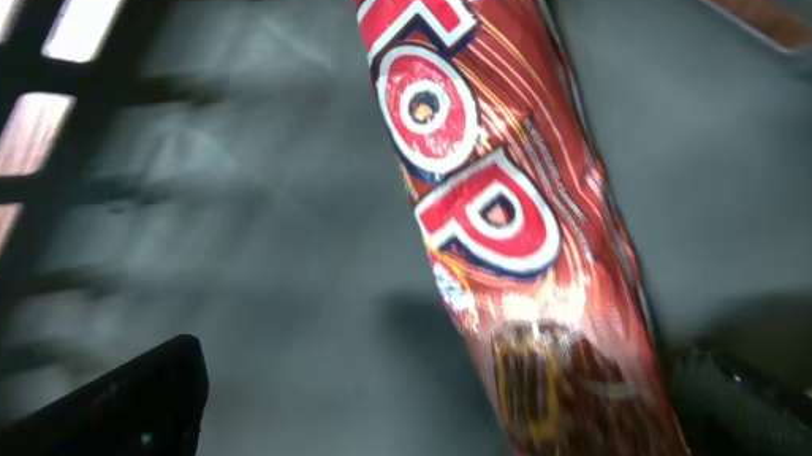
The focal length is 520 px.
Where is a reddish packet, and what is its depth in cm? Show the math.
Position in the image: (529, 247)
Edges: (414, 215), (595, 156)
Size in pixels = √((595 - 414)² + (215 - 156)²) = 190 px
Physical size ≈ 4.7 cm
Distance from the camera = focal length · physical size / size in pixels = 520 · 4.7 / 190 = 12.9 cm
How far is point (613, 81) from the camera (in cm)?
12.8
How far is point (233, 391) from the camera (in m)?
0.160
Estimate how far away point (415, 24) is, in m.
0.116
